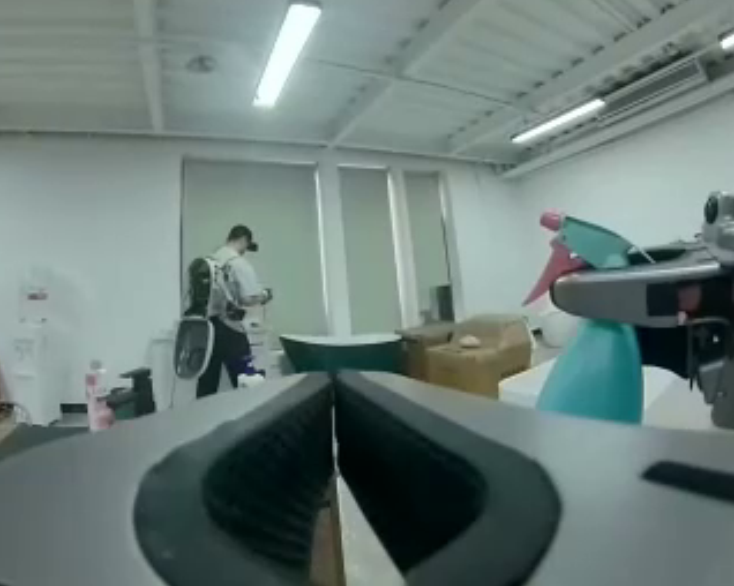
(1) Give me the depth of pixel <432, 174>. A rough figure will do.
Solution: Pixel <432, 174> sits 181 inches from the camera.
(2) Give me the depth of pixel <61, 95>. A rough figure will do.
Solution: Pixel <61, 95> sits 81 inches from the camera.
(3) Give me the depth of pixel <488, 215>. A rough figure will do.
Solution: Pixel <488, 215> sits 194 inches from the camera.
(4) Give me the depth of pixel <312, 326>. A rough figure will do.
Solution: Pixel <312, 326> sits 152 inches from the camera.
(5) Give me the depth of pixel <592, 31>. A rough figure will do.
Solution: Pixel <592, 31> sits 83 inches from the camera.
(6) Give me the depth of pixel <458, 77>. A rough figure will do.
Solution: Pixel <458, 77> sits 110 inches from the camera.
